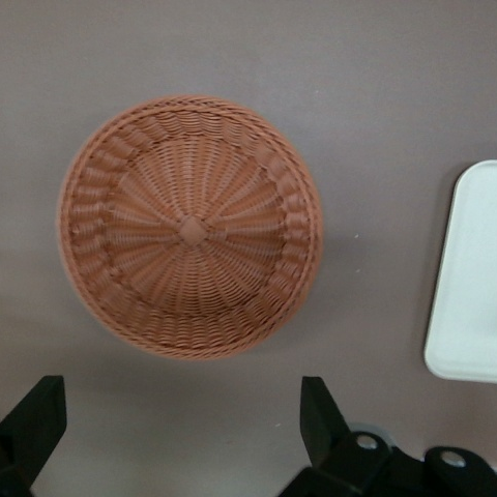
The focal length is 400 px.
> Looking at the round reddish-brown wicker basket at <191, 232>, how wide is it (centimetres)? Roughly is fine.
About 29 centimetres
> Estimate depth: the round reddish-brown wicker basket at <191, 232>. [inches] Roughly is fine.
About 19 inches
